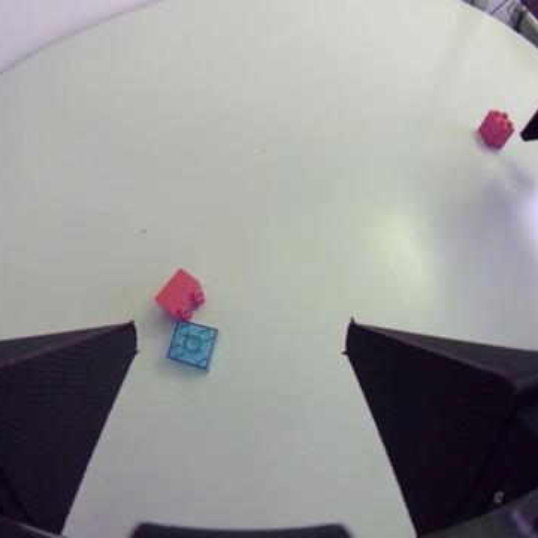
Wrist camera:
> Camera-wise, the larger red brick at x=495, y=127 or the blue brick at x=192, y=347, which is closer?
blue brick
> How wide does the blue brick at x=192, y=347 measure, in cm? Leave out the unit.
3.2
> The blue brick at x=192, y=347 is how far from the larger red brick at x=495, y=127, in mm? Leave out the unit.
433
